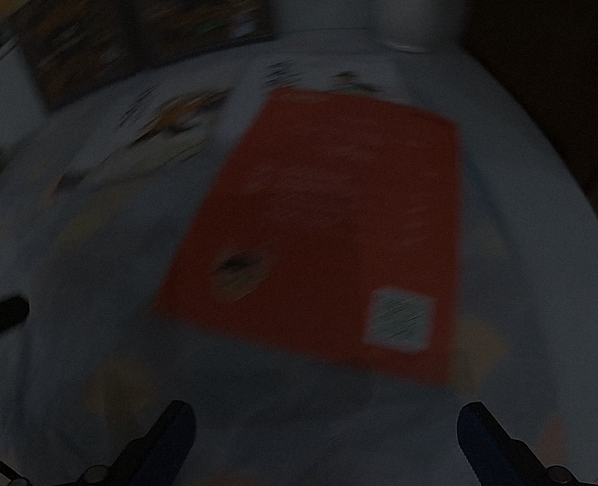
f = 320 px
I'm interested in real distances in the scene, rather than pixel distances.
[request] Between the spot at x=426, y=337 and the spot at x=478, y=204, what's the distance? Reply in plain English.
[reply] In the real scene, the spot at x=426, y=337 and the spot at x=478, y=204 are separated by 11.5 cm, point to point.
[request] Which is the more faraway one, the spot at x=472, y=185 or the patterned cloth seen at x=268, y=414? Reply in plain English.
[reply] Measured from the camera, the farther of the spot at x=472, y=185 and the patterned cloth seen at x=268, y=414 is the spot at x=472, y=185.
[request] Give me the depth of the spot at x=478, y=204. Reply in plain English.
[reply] Measured from the camera, the spot at x=478, y=204 is 21.2 cm away.
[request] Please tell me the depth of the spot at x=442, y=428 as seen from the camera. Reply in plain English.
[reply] Looking through the camera, the spot at x=442, y=428 is about 13.1 cm away.
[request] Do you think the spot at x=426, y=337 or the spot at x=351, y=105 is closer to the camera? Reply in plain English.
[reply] Comparing the spot at x=426, y=337 with the spot at x=351, y=105, the nearer to the camera is the spot at x=426, y=337.
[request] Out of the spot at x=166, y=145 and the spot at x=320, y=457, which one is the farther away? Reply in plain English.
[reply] Of the spot at x=166, y=145 and the spot at x=320, y=457, the more distant from the viewpoint is the spot at x=166, y=145.
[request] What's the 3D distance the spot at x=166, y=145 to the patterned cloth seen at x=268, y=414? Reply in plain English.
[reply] The distance from the spot at x=166, y=145 to the patterned cloth seen at x=268, y=414 is 24.5 cm.
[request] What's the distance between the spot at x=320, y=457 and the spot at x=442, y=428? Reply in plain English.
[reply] A straight line from the spot at x=320, y=457 to the spot at x=442, y=428 would be 6.4 cm long.
